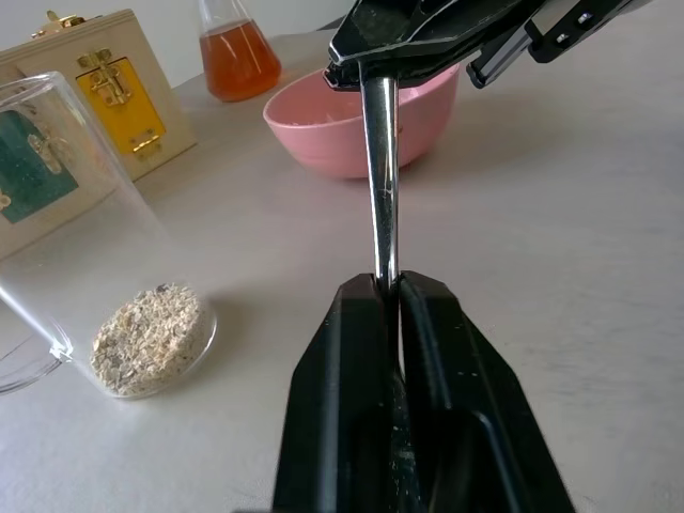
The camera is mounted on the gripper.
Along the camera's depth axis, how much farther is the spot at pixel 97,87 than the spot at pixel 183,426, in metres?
0.18 m

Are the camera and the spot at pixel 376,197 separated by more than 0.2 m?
no

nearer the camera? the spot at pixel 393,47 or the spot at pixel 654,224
the spot at pixel 393,47

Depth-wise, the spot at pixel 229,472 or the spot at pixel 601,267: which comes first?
the spot at pixel 229,472

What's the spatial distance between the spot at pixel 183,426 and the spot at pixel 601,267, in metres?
0.19 m

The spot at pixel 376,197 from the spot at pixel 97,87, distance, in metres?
0.35 m

